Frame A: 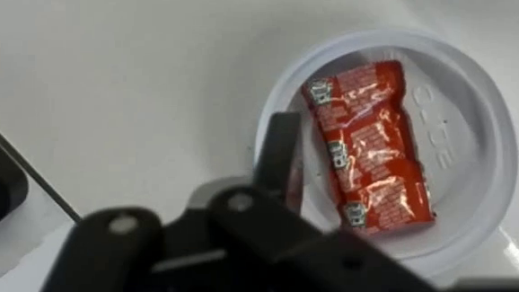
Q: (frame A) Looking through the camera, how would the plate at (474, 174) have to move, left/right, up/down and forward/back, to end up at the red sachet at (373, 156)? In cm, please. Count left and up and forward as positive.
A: [3.7, 0.8, -0.8]
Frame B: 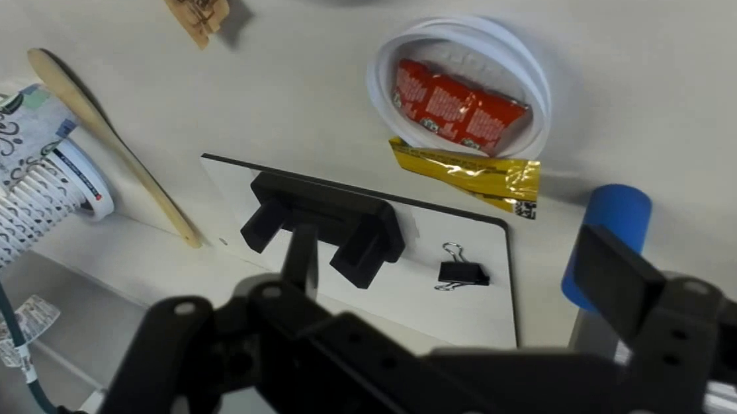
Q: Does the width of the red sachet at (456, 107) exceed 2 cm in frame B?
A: yes
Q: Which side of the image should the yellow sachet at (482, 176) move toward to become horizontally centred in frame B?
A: left
